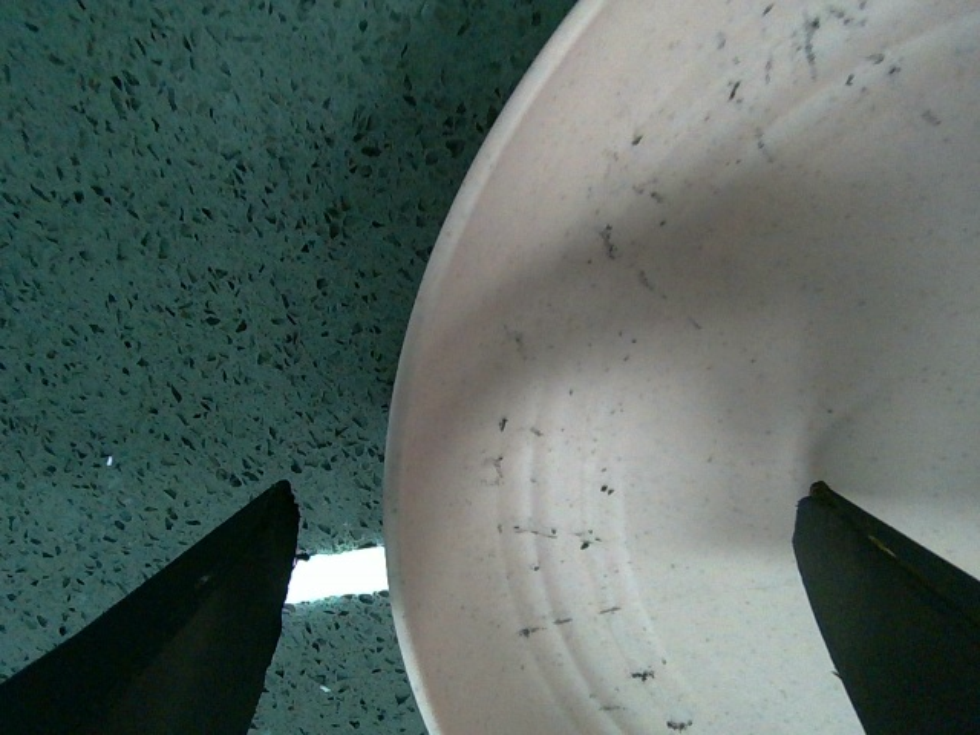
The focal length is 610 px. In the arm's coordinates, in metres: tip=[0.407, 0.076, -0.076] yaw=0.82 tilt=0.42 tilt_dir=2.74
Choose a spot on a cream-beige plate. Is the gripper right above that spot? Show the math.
Cream-beige plate: at (699, 302)
Where the gripper would land: (546, 484)
Error right in the image ≈ 0.025 m
Error up in the image ≈ 0.033 m
Image right, in the arm's axes = (cos(yaw), sin(yaw)) = (cos(0.82), sin(0.82)) = (0.682, 0.731)
Image up, in the arm's axes = (-sin(yaw), cos(yaw)) = (-0.731, 0.682)
Move = error right × image right + error up × image up = 0.025 × (0.682, 0.731) + 0.033 × (-0.731, 0.682) = (-0.007, 0.041) m
New position = tip + move = (0.407, 0.076) + (-0.007, 0.041) = (0.400, 0.117) m
Length of the move = √((-0.007)² + 0.041²) = 0.042 m
Lined up (within 0.02 m)? 0.042 ≥ 0.02, so no
